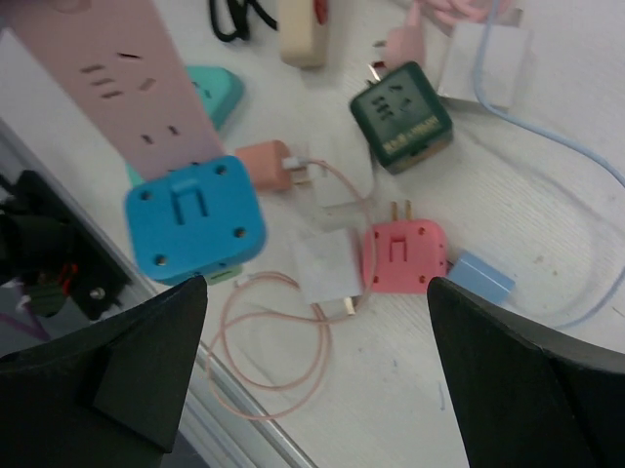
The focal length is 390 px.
From where the picture was taken, the point at x=568, y=197 is about 28.1cm away.
The picture puts the point at x=94, y=26 at a depth of 12.9cm.
In camera coordinates, the point at x=2, y=130 has a depth of 47.9cm.
Going straight from the point at x=369, y=167 to the point at x=94, y=26 covers 22.0cm.
For the point at x=271, y=114 versus the point at x=134, y=326, closer to the camera is the point at x=134, y=326.
Of the pair the point at x=61, y=122 and the point at x=369, y=167, the one farther out is the point at x=61, y=122.
